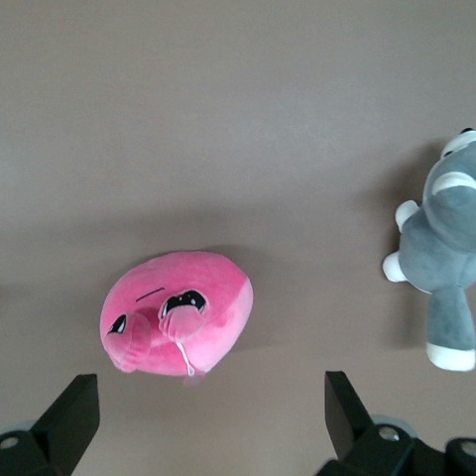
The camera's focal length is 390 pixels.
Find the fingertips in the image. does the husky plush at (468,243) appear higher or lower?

Higher.

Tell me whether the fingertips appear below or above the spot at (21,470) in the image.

Above.

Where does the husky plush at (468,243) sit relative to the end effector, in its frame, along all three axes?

261 mm to the right, 27 mm up, 246 mm forward.

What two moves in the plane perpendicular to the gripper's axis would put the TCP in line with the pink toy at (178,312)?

42 mm to the left, 30 mm down.

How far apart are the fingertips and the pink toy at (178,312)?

195 mm.

